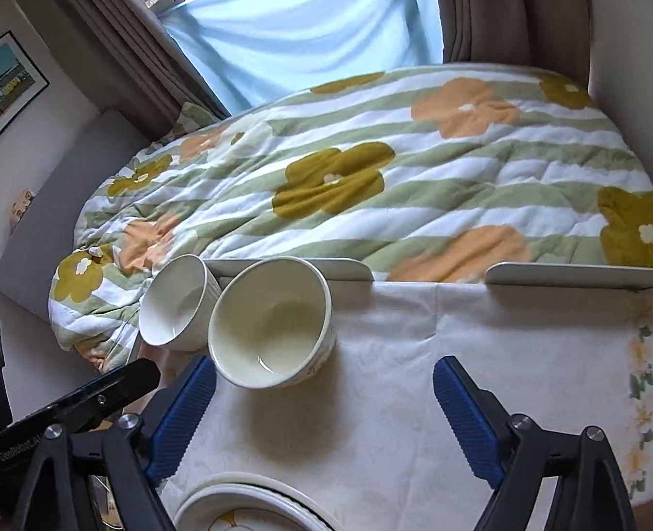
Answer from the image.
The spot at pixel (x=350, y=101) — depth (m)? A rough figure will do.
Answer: 0.77 m.
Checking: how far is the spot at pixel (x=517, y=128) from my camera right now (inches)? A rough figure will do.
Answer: 21 in.
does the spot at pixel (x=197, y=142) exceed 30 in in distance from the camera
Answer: Yes.
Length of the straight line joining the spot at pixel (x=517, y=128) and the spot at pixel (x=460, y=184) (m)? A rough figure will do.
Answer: 0.25 m.
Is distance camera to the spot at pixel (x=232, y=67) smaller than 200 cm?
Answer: Yes.
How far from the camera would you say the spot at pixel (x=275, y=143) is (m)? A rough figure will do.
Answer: 0.81 m.
